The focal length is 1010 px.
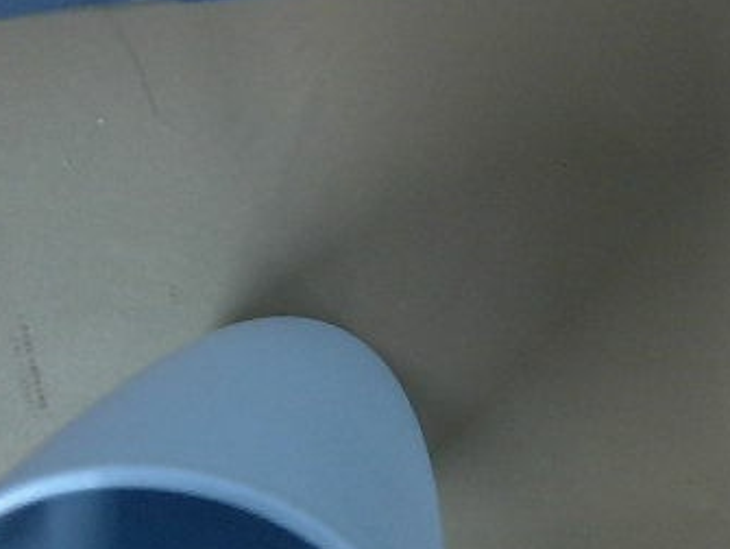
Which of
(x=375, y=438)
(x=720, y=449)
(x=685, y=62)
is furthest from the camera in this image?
(x=720, y=449)

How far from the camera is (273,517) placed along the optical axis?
124mm

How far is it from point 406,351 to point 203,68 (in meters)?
0.074

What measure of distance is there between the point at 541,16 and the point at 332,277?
0.232ft

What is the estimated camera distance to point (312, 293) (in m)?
0.224

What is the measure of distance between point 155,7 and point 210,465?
0.118 meters

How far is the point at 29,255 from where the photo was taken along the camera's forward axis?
23.0 centimetres

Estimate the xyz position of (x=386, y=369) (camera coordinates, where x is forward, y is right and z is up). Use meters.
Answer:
(0.222, 0.005, -0.021)

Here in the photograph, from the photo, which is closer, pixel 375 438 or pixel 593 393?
pixel 375 438

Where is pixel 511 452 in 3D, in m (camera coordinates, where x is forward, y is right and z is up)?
(0.229, 0.033, -0.041)

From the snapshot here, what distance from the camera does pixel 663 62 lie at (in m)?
0.204

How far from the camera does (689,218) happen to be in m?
0.211

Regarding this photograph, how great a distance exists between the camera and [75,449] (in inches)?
5.43

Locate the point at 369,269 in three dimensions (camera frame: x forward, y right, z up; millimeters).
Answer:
(222, 1, 1)

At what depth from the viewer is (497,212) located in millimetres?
215

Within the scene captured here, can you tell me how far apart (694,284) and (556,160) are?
1.59 inches

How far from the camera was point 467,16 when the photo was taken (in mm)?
206

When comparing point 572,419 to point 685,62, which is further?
point 572,419

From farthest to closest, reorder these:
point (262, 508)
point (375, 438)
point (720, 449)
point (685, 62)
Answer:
point (720, 449) > point (685, 62) > point (375, 438) > point (262, 508)

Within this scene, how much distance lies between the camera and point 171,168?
0.221m

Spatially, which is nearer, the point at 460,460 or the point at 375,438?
the point at 375,438

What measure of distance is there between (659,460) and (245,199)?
4.31 inches
